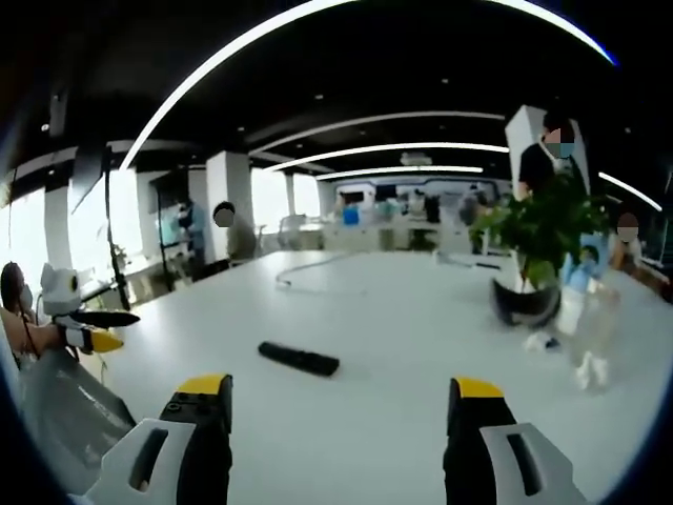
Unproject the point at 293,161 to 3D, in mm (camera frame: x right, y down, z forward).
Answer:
(-979, -2421, 4411)

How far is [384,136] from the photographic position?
3.521 metres

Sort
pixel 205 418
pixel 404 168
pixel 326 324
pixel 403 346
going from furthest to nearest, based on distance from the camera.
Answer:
pixel 404 168 > pixel 326 324 > pixel 403 346 > pixel 205 418

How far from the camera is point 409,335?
390 mm

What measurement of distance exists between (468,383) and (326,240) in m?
2.812

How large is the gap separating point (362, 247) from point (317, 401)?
98.23 inches

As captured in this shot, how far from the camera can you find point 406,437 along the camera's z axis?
0.613 ft

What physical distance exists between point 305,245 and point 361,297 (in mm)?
2320

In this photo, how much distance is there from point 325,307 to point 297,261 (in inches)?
22.30

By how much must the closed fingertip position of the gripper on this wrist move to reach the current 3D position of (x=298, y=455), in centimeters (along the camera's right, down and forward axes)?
(-5.4, 14.1, 4.7)

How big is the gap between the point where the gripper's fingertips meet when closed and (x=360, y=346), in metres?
0.259

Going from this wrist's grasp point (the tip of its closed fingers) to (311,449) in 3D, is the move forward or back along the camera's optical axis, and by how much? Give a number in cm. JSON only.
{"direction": "forward", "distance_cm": 5.5}

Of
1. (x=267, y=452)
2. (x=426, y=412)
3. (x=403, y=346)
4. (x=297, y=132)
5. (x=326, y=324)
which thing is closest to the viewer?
(x=267, y=452)

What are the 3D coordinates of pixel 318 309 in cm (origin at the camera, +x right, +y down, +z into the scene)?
(-4.9, 9.4, 53.3)

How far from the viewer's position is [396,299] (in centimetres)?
55.5

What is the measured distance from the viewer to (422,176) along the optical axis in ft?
14.961

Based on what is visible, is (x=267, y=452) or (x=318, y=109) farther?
(x=318, y=109)

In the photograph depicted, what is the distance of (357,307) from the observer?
0.527 meters

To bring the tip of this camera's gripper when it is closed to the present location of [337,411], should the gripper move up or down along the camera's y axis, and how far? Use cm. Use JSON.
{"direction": "down", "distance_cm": 11.9}

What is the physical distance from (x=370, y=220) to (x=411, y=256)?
7.436 ft

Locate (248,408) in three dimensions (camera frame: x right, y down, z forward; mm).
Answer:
(-120, 184, 239)

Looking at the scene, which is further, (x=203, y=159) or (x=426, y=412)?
(x=203, y=159)

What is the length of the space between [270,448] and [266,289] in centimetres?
56.0

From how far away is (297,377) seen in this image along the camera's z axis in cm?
30.5

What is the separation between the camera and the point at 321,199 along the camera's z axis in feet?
16.196

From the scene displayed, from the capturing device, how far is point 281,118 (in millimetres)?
2557
